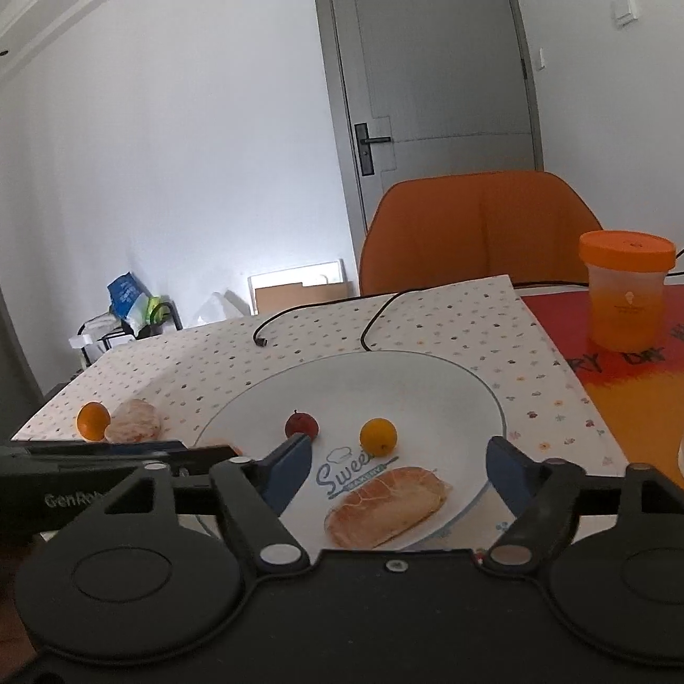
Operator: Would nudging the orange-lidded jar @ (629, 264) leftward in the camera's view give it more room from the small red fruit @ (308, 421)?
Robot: no
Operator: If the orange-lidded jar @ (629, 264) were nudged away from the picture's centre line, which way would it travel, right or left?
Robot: right
